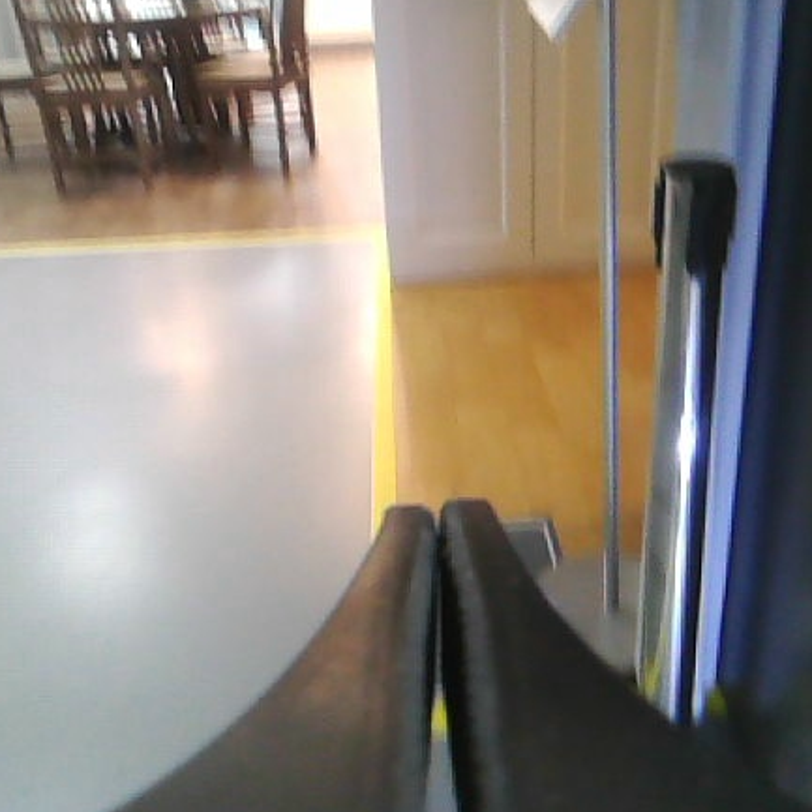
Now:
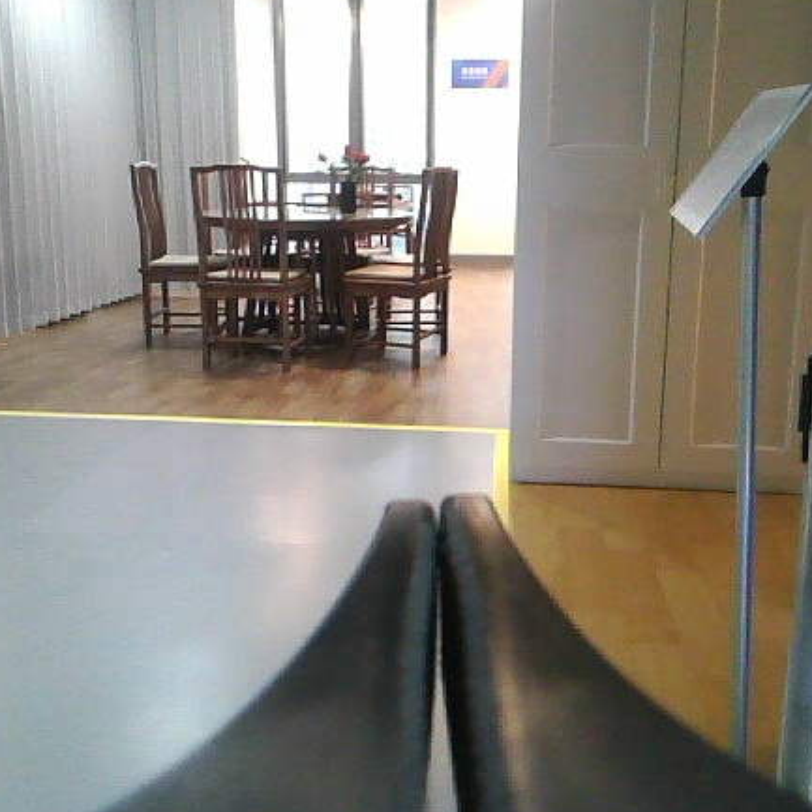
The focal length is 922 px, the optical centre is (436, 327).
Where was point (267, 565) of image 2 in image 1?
[153, 392]
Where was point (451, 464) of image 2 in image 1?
[333, 274]
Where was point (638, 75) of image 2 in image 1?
out of view
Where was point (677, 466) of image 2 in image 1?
[551, 252]
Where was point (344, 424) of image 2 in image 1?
[216, 240]
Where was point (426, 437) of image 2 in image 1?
[305, 249]
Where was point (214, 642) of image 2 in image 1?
[109, 474]
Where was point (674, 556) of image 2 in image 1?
[550, 339]
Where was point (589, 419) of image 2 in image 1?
[463, 214]
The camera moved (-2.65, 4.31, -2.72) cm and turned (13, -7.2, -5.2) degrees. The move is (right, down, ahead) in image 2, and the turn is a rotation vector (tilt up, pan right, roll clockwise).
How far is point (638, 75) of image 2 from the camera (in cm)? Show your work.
In image 1: out of view, so can't triangulate
Estimated depth: about 269.4 cm
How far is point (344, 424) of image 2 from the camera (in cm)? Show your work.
In image 1: (216, 240)
Lens distortion: small
Without the rotation = (216, 240) rotated by (-13, 7.2, 5.2) degrees = (335, 436)
Parallax in y = 436 - 424 = 12 px
Pixels from centre = 436 - 327 = 109 px
Depth = (focal length * move down - pixels from centre * move ahead) / parallax = (922 * 4.31 - 109 * (-2.72)) / 12 = (3973.82 - (-296.48)) / 12 = 4270.3 / 12 = 355.9 cm
